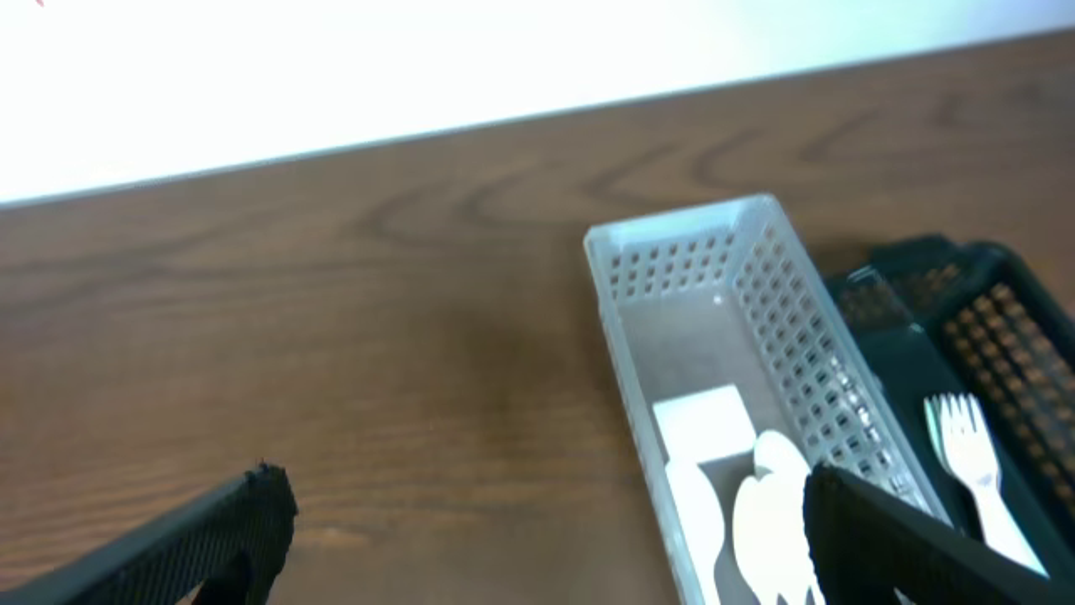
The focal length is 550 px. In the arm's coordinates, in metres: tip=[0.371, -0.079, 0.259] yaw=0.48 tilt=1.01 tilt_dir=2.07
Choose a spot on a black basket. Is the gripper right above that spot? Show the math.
Black basket: at (961, 326)
Spot straight below the gripper: (553, 597)
Error right in the picture: about 0.272 m
Error up in the picture: about 0.155 m
Picture right, in the arm's axes = (cos(yaw), sin(yaw)) = (cos(0.48), sin(0.48)) = (0.887, 0.462)
Picture up, in the arm's axes = (-sin(yaw), cos(yaw)) = (-0.462, 0.887)
Move = error right * picture right + error up * picture up = 0.272 * (0.887, 0.462) + 0.155 * (-0.462, 0.887) = (0.170, 0.263) m
New position = tip + move = (0.371, -0.079) + (0.170, 0.263) = (0.541, 0.184) m
Distance to move = sqrt(0.170^2 + 0.263^2) = 0.313 m
Lined up (within 0.02 m)? 0.313 >= 0.02, so no
